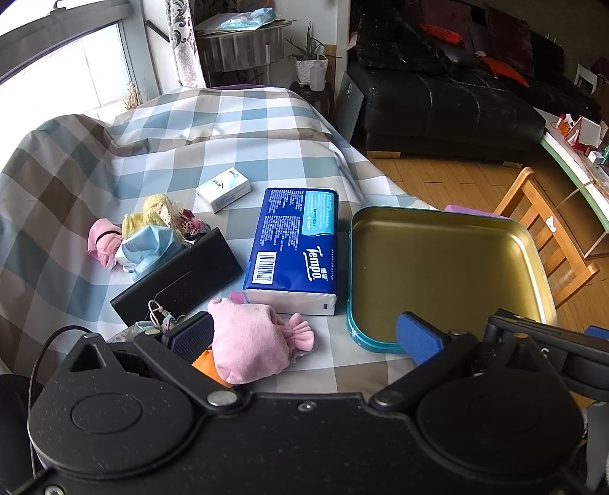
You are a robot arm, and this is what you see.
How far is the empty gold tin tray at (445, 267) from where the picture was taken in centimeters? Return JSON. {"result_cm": 36.8}
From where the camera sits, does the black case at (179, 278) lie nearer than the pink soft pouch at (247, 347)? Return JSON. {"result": false}
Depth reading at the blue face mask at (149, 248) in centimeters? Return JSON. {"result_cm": 30.5}
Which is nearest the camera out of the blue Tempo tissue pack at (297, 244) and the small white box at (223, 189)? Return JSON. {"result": "blue Tempo tissue pack"}
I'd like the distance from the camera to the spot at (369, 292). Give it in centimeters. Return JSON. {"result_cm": 34.8}
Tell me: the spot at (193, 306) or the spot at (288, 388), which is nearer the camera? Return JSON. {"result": "spot at (288, 388)"}
